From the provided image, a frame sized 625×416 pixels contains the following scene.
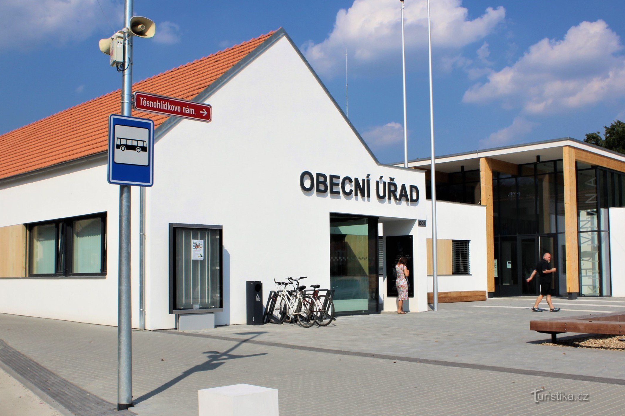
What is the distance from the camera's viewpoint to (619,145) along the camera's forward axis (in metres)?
51.8

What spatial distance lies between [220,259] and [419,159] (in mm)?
19828

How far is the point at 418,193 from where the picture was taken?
2042 cm

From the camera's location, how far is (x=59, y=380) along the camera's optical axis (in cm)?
777

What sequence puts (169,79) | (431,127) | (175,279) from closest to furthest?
(175,279), (169,79), (431,127)

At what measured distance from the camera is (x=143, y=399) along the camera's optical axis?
6.68m

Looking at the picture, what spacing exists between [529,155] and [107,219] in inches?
835

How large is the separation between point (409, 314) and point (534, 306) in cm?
398

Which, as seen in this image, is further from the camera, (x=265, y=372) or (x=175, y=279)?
(x=175, y=279)

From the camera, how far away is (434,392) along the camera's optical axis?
7.16m

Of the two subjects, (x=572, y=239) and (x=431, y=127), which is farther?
(x=572, y=239)

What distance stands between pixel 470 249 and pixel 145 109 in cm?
2259

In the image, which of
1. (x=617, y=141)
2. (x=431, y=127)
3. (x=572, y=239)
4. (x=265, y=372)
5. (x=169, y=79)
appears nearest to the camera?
(x=265, y=372)

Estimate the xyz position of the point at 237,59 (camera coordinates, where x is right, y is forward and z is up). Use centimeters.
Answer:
(-196, 1573, 390)

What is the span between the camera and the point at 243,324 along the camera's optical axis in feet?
48.3

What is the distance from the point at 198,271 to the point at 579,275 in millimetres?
19573

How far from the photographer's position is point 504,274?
29.2 metres

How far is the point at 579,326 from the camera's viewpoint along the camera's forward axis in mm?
10109

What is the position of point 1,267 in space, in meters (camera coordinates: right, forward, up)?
(-9.59, 18.24, -1.84)

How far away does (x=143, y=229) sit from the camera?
12989mm

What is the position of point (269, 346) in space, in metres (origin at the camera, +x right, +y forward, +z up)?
(-0.80, 11.09, -2.57)

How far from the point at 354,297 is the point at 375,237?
209cm

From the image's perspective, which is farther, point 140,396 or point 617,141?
point 617,141
